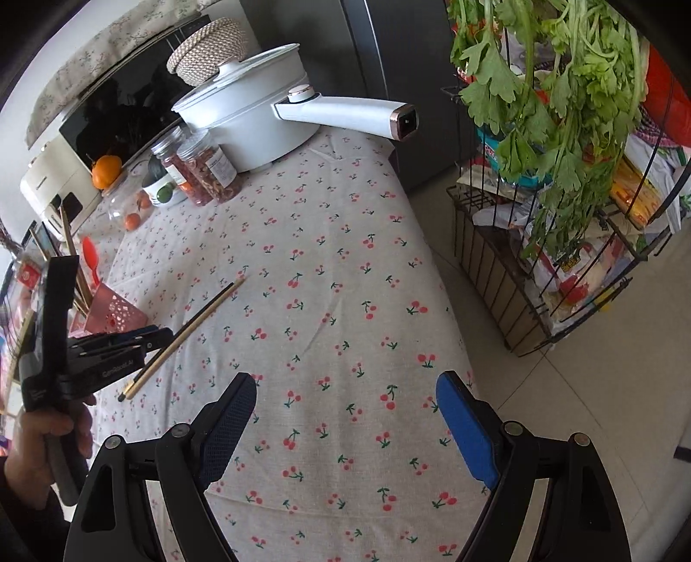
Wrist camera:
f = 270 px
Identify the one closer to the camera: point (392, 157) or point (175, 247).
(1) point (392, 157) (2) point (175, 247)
(2) point (175, 247)
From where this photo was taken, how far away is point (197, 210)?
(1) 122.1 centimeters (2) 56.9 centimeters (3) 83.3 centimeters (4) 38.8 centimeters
(4) 38.8 centimeters
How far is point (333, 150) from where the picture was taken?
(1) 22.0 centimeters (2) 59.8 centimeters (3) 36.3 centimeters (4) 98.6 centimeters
(3) 36.3 centimeters
